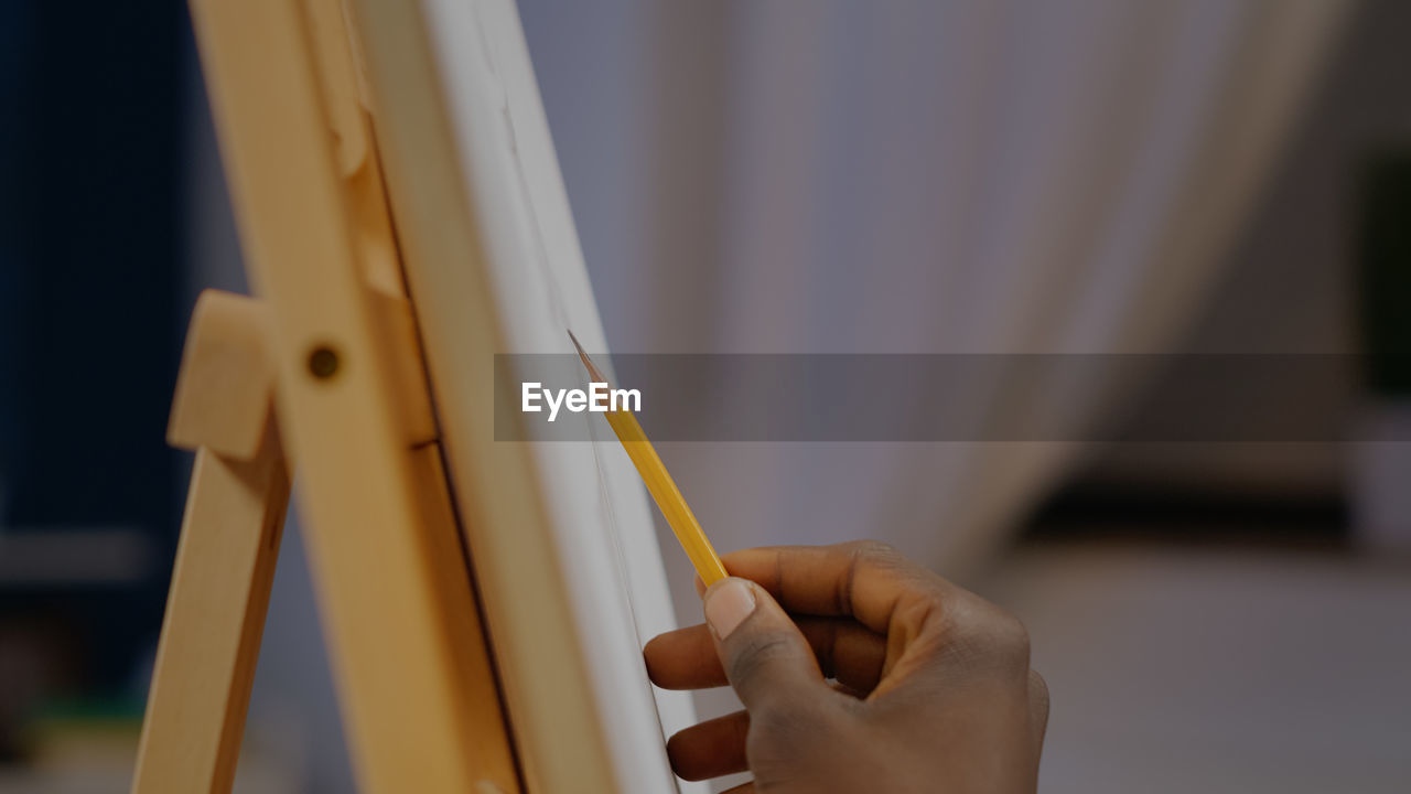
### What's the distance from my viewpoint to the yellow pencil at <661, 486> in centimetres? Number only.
28.7

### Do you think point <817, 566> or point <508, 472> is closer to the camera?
point <508, 472>

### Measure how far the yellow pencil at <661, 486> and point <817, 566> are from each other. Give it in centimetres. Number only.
9.9

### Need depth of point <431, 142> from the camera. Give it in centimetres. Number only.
19.1

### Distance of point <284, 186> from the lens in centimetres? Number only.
18.4

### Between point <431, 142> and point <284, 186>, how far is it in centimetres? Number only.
2.8

